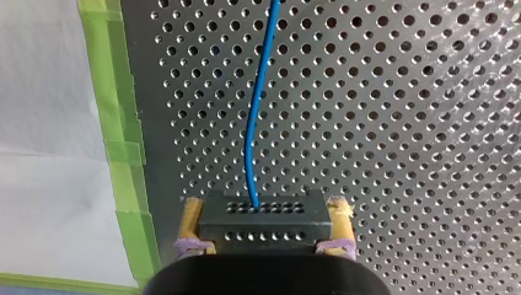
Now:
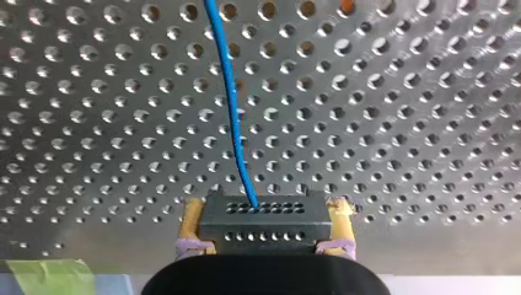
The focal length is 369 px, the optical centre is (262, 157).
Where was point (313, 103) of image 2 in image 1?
[429, 220]
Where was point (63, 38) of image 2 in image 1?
[292, 180]
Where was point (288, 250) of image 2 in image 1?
on the gripper
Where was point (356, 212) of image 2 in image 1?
[450, 287]
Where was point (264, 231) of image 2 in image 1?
moved
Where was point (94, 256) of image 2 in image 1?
out of view
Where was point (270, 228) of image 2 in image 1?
moved
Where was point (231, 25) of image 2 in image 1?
[388, 179]
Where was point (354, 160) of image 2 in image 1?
[452, 254]
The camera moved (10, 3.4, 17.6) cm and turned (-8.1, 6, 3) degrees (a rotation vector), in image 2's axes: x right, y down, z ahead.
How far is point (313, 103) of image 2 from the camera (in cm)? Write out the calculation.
Same point in image 1: (429, 220)
Lens distortion: small
Without the rotation = (429, 220) rotated by (8.1, -6, -3) degrees = (384, 158)
Shift in x = 384 - 313 = 71 px
Pixels from centre = 384 - 262 = 122 px
Depth = (focal length · move right - pixels from centre · move ahead) / shift = (369 · 10 - 122 · 17.6) / 71 = (3690 - 2147.2) / 71 = 1542.8 / 71 = 21.7 cm
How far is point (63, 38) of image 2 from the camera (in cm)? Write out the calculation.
Same point in image 1: (292, 180)
Lens distortion: small
Without the rotation = (292, 180) rotated by (8.1, -6, -3) degrees = (253, 127)
Shift in x = 253 - 63 = 190 px
Pixels from centre = 253 - 262 = -9 px
Depth = (focal length · move right - pixels from centre · move ahead) / shift = (369 · 10 - (-9) · 17.6) / 190 = (3690 - (-158.4)) / 190 = 3848.4 / 190 = 20.3 cm
